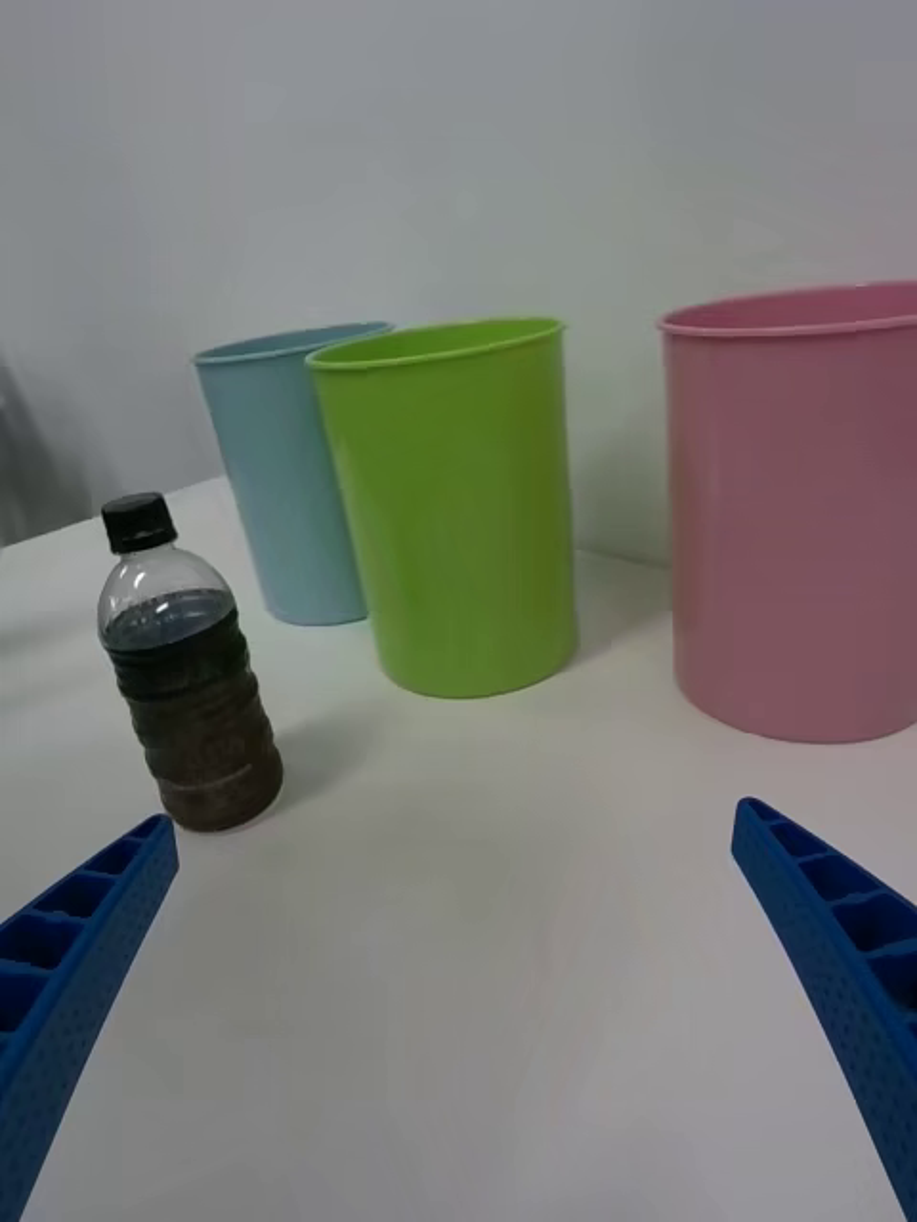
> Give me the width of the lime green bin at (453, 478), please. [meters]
0.141 m.
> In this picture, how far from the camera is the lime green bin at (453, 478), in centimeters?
44.2 cm.
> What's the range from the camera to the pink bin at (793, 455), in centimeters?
35.5 cm.
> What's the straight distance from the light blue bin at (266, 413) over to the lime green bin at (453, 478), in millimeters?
191 mm.
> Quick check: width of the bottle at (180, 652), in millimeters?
64 mm.
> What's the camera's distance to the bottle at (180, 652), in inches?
14.4 in.
